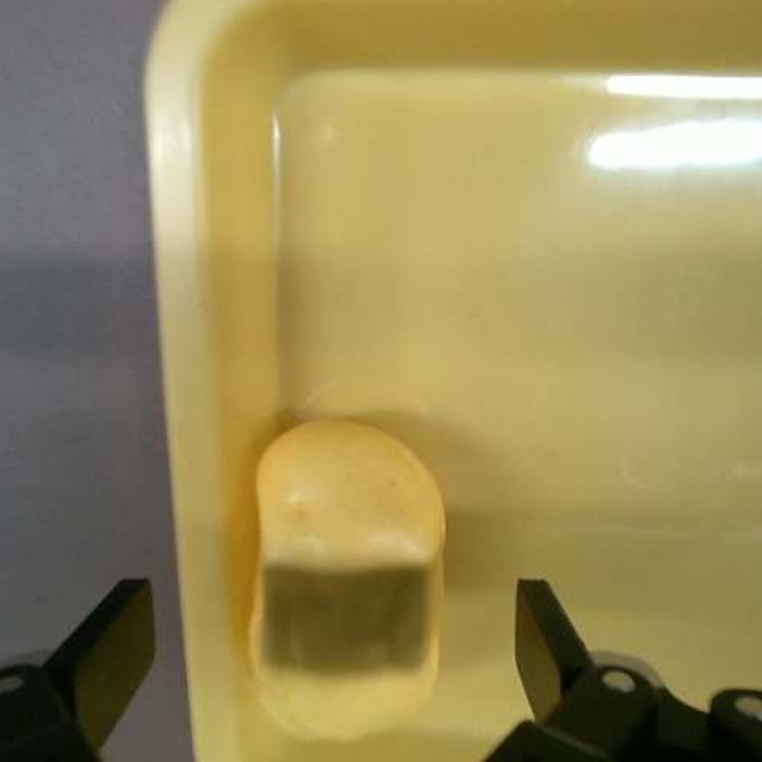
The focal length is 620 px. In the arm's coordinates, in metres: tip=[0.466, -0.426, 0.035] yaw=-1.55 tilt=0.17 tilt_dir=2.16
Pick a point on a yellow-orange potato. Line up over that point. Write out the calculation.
Yellow-orange potato: at (345, 548)
Going straight down, the gripper lands at: (341, 606)
Offset right in the picture ≈ 0.002 m
Offset up in the picture ≈ 0.019 m
Picture right, in the arm's axes = (cos(yaw), sin(yaw)) = (cos(-1.55), sin(-1.55)) = (0.021, -1.000)
Picture up, in the arm's axes = (-sin(yaw), cos(yaw)) = (1.000, 0.021)
Move = offset right × picture right + offset up × picture up = 0.002 × (0.021, -1.000) + 0.019 × (1.000, 0.021) = (0.019, -0.002) m
Target = tip + move = (0.466, -0.426) + (0.019, -0.002) = (0.485, -0.428) m
Distance to move = √(0.019² + (-0.002)²) = 0.019 m
Lined up before moving (within 0.02 m)? 0.019 < 0.02, so yes
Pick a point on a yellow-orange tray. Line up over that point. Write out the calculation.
Yellow-orange tray: at (592, 350)
Going straight down, the gripper lands at: (341, 606)
Offset right in the picture ≈ 0.071 m
Offset up in the picture ≈ 0.068 m
Picture right, in the arm's axes = (cos(yaw), sin(yaw)) = (cos(-1.55), sin(-1.55)) = (0.021, -1.000)
Picture up, in the arm's axes = (-sin(yaw), cos(yaw)) = (1.000, 0.021)
Move = offset right × picture right + offset up × picture up = 0.071 × (0.021, -1.000) + 0.068 × (1.000, 0.021) = (0.069, -0.070) m
Target = tip + move = (0.466, -0.426) + (0.069, -0.070) = (0.535, -0.496) m
Distance to move = √(0.069² + (-0.070)²) = 0.098 m
Lined up before moving (within 0.02 m)? 0.098 ≥ 0.02, so no
